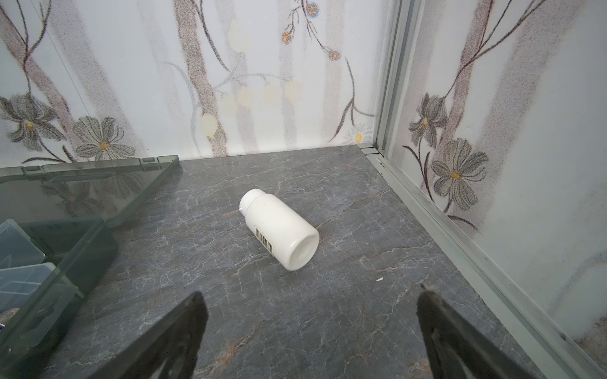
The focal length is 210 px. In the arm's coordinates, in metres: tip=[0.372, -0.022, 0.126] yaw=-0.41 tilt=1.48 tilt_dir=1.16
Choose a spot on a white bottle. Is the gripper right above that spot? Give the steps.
White bottle: pixel (285, 233)
Where the gripper would land: below the picture
Offset right in the picture: about -0.027 m
Offset up in the picture: about 0.112 m
Picture right, in the arm's axes = (cos(yaw), sin(yaw)) = (cos(-0.41), sin(-0.41)) = (0.917, -0.399)
Picture up, in the arm's axes = (-sin(yaw), cos(yaw)) = (0.399, 0.917)
Move = offset right * picture right + offset up * picture up = -0.027 * (0.917, -0.399) + 0.112 * (0.399, 0.917) = (0.020, 0.113) m
Goal = tip + move = (0.372, -0.022) + (0.020, 0.113) = (0.392, 0.091) m
Length of the move = sqrt(0.020^2 + 0.113^2) = 0.115 m
Lined up (within 0.02 m)? 0.115 >= 0.02, so no
